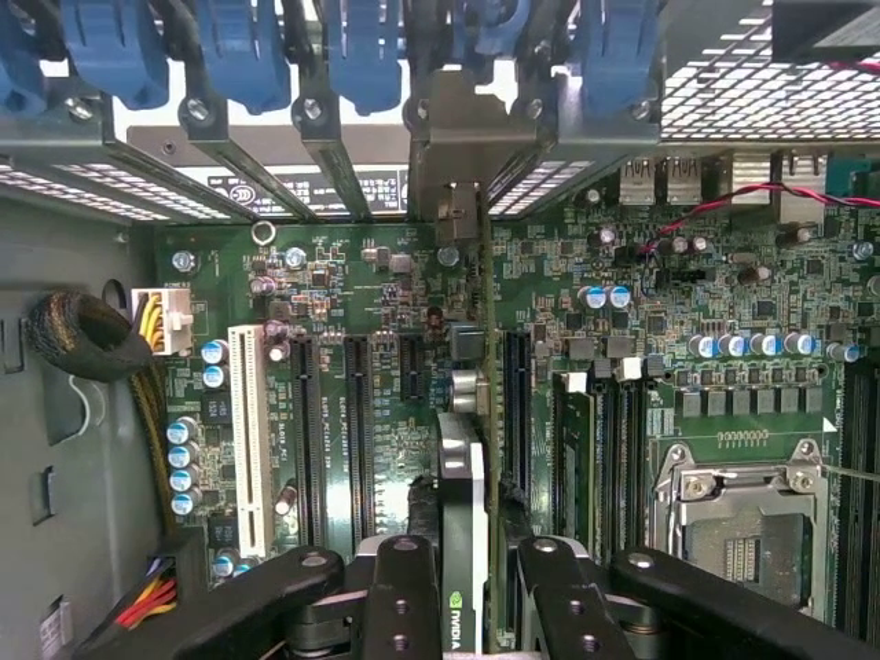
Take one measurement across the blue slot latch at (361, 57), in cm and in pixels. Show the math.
Real span: about 1.1 cm
Edges: (327, 58), (397, 57)
Span in the image = sqrt((397 - 327)^2 + (58 - 57)^2) = 70 px
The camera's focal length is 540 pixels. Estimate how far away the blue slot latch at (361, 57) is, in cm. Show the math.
Distance from the camera = focal length * real span / span in the image = 540 * 1.1 / 70 = 8.5 cm
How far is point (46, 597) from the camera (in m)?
0.149
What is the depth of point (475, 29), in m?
0.091
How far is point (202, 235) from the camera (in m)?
0.203
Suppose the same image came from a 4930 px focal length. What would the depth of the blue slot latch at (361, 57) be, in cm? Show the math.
Distance from the camera = focal length * real span / span in the image = 4930 * 1.1 / 70 = 77.5 cm
